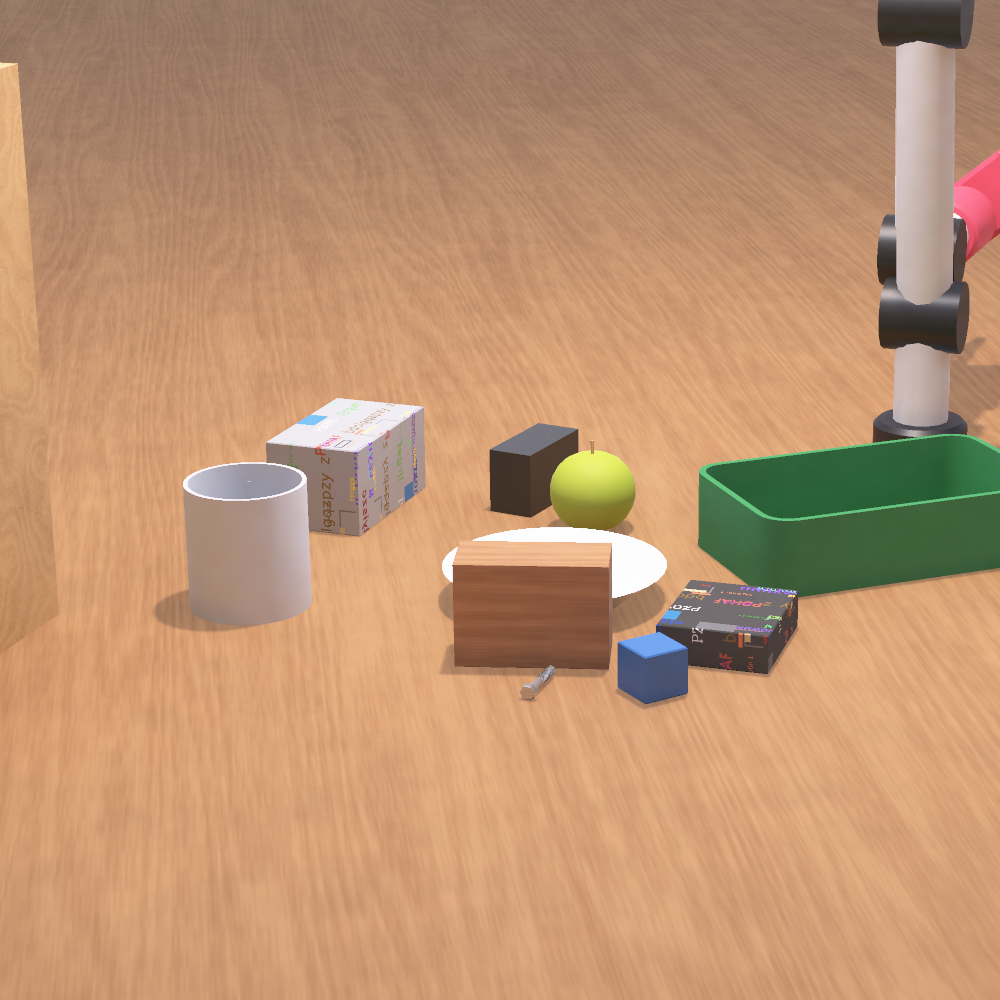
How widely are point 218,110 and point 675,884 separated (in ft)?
8.030

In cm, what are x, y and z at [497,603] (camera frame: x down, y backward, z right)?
(6.6, -163.0, -0.2)

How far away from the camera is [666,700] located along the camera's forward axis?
5.214 ft

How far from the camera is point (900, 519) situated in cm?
176.5

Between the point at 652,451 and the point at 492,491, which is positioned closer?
the point at 492,491

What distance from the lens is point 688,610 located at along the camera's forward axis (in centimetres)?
166.2

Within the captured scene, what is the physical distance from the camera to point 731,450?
2.075 m

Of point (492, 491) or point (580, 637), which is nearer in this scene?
point (580, 637)

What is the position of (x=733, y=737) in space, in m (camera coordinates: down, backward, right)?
(0.142, -1.534, 0.140)

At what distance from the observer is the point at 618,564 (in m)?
1.791

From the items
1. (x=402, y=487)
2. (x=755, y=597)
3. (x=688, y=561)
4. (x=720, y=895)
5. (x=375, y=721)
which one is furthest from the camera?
(x=402, y=487)

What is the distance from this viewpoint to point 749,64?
12.944ft

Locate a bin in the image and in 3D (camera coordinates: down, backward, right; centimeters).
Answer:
(856, 534), at (2.4, -175.6, 24.4)

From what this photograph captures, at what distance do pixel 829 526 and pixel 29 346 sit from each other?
0.550 m

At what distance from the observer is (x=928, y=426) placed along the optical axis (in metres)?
2.010

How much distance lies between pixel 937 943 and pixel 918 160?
2.629ft

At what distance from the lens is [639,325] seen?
96.75 inches

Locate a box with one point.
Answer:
[732,624]

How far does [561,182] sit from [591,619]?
1553 mm
